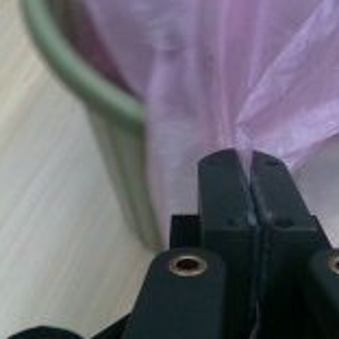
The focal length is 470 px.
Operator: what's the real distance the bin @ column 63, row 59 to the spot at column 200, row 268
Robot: around 4.8 inches
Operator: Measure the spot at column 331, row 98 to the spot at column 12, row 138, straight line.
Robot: around 12.4 inches
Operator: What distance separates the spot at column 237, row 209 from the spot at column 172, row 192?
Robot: around 2.4 inches
